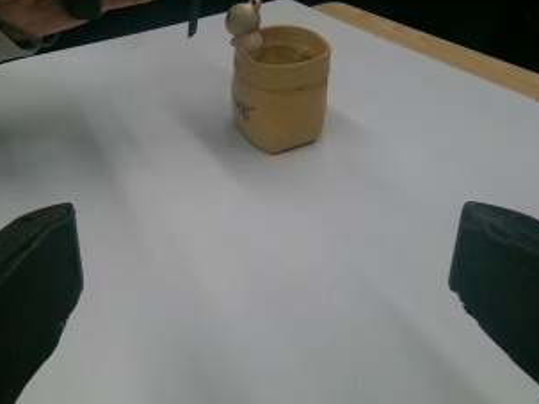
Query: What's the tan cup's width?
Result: 0.072m
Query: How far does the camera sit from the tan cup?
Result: 0.275m
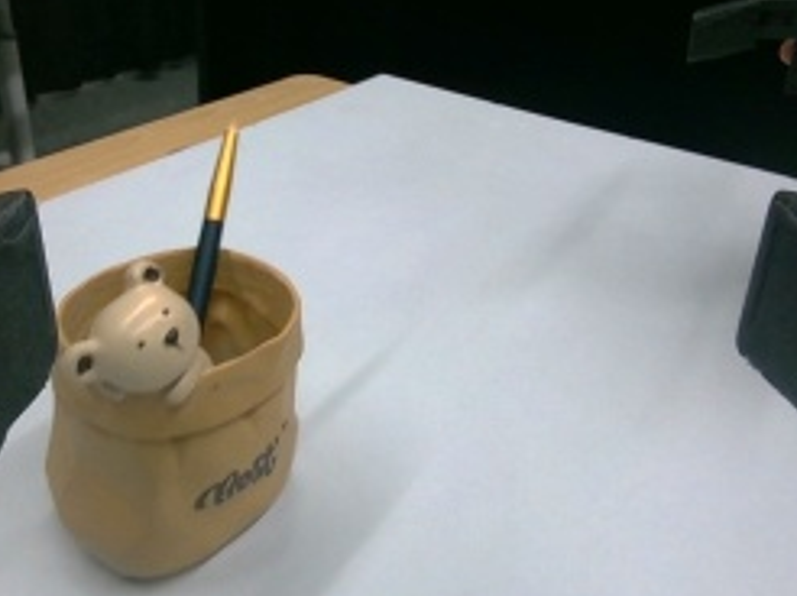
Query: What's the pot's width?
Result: 0.075m
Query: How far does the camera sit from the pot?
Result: 0.196m
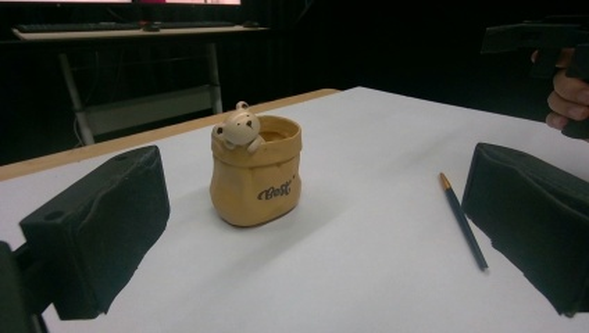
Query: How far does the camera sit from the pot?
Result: 0.241m
